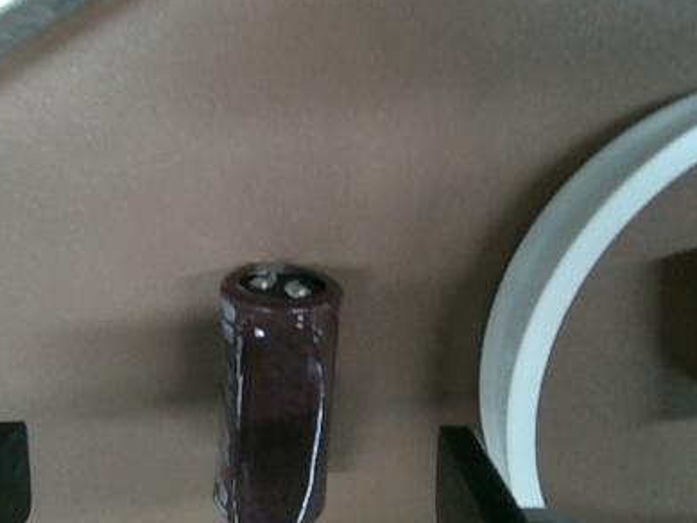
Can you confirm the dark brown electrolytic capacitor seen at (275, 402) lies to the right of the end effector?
Yep
